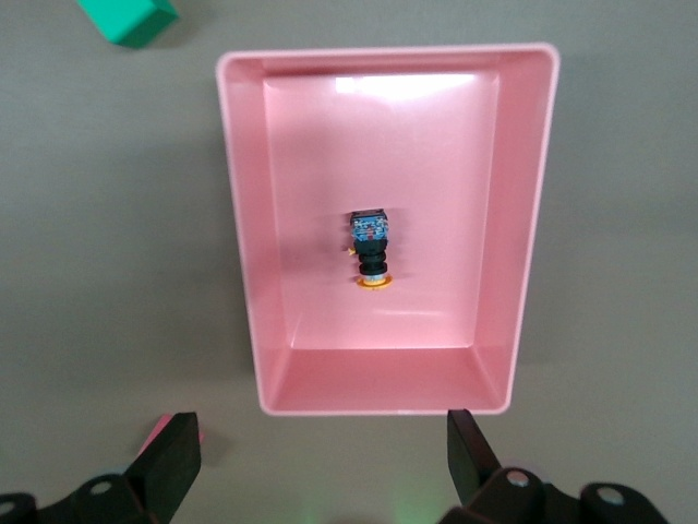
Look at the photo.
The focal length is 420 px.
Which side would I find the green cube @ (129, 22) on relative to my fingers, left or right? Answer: Left
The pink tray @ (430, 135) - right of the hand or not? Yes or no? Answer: Yes
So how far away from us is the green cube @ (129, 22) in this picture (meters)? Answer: 0.332 metres
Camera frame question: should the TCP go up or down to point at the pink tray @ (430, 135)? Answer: Up
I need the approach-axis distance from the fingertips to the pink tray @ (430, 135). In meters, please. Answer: 0.260 metres
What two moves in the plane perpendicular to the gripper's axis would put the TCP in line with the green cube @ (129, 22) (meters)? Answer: Left: 0.164 metres, up: 0.230 metres
